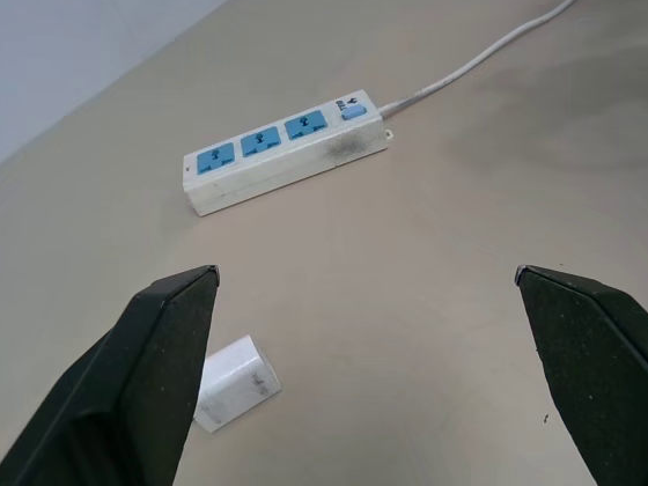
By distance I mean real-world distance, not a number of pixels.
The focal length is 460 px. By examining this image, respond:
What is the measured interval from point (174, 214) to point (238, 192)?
6.9 cm

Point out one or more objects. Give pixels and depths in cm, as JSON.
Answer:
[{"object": "charger", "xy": [235, 385], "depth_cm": 24.7}]

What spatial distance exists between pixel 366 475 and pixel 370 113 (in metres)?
0.271

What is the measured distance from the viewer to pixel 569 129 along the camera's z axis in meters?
0.352

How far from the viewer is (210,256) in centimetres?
36.3

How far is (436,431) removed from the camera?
227 mm

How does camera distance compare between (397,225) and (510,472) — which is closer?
(510,472)

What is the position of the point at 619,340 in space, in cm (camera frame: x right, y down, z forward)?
(4.5, 1.5, 6.9)

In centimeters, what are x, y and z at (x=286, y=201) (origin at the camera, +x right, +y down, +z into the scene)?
(-3.2, -3.4, 38.3)

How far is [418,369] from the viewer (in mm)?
252

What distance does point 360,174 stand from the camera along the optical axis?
38.3cm

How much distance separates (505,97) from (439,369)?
26.8cm

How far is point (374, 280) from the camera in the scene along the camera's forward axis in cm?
30.3

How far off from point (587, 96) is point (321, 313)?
0.932ft

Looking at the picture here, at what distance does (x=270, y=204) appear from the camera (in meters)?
0.387

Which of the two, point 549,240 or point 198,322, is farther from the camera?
point 549,240

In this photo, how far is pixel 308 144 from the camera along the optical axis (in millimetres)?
376

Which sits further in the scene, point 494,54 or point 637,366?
point 494,54
